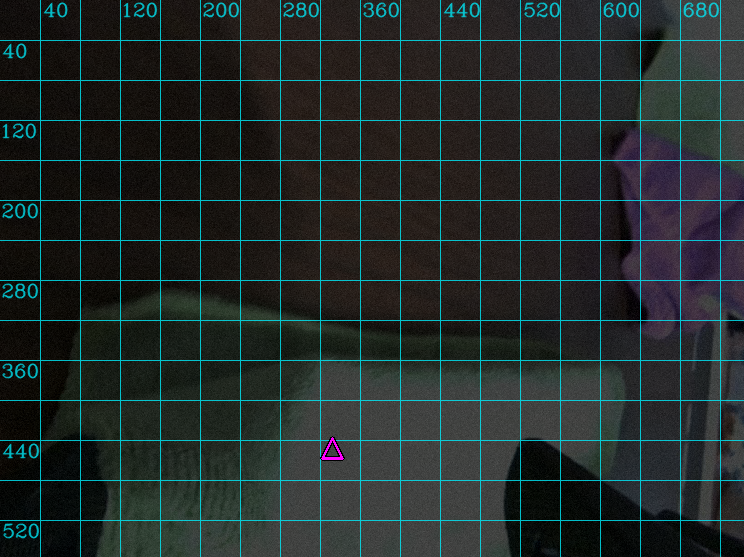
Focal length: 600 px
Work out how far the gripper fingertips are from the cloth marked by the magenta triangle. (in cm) 5.9cm
